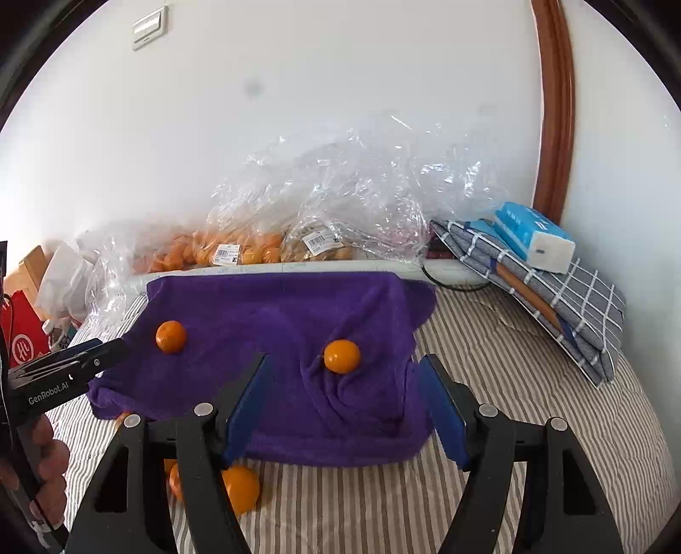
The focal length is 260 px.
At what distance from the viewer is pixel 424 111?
1.194 feet

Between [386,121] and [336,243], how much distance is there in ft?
0.63

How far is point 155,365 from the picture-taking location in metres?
0.24

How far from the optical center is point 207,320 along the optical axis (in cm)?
30.2

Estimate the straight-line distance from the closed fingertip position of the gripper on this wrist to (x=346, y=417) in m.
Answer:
0.10

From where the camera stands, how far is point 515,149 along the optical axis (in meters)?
0.40

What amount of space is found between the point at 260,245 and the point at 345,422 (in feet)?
0.97

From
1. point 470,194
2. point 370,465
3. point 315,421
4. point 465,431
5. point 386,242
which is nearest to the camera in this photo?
point 465,431

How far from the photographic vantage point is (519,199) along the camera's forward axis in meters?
0.46

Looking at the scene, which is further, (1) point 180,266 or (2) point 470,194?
(1) point 180,266

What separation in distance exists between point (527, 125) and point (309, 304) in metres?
0.55

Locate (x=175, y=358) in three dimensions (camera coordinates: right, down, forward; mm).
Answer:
(-199, 79, 252)

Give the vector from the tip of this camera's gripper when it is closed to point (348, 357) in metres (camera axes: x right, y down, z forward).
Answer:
(0.001, 0.023, 0.099)

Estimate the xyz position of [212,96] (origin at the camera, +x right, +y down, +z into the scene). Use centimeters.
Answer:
(-23.4, -34.0, 32.3)

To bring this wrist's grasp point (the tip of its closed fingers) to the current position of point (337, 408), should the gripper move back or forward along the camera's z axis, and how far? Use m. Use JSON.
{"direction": "forward", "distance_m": 0.077}

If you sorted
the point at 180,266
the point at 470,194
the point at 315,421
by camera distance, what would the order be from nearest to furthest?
the point at 315,421 → the point at 470,194 → the point at 180,266

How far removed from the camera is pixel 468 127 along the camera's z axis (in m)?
0.38

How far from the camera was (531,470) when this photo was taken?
0.06 meters

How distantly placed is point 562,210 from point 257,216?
625 mm

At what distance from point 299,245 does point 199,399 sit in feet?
0.82

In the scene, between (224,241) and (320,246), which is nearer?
(320,246)

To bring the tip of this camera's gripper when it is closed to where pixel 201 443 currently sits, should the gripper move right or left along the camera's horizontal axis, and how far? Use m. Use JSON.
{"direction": "left", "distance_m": 0.041}

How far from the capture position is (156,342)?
0.25 m

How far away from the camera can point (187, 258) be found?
41.5cm

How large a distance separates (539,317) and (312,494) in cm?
29.4

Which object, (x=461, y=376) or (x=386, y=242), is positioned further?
(x=386, y=242)

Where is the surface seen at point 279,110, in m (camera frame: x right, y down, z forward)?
(-0.111, -0.302, 0.355)
